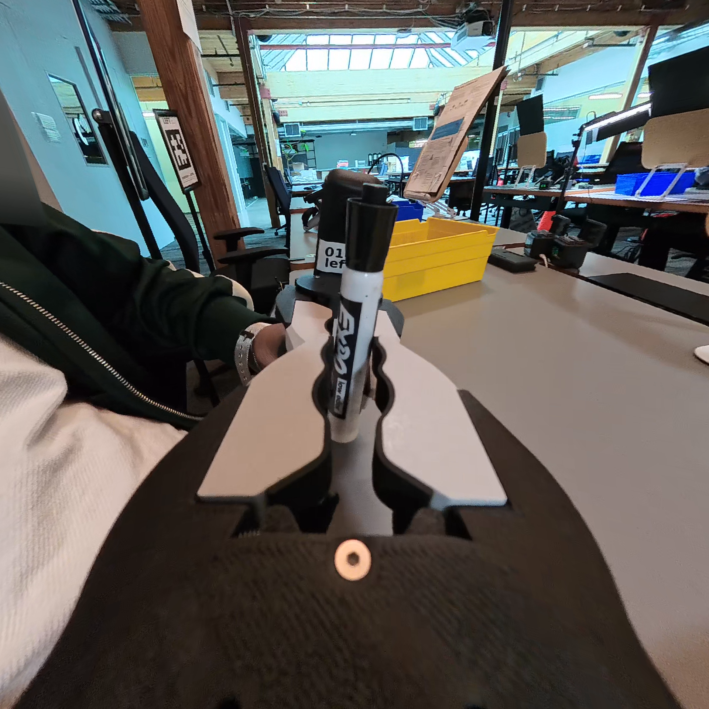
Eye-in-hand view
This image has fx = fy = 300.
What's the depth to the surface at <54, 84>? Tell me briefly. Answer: It's about 3.17 meters away.
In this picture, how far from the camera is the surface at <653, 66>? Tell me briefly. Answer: 1.36 meters or so.
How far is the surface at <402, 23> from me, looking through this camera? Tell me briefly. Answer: Approximately 4.55 meters.
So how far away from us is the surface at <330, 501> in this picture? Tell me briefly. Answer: Depth: 0.22 meters.
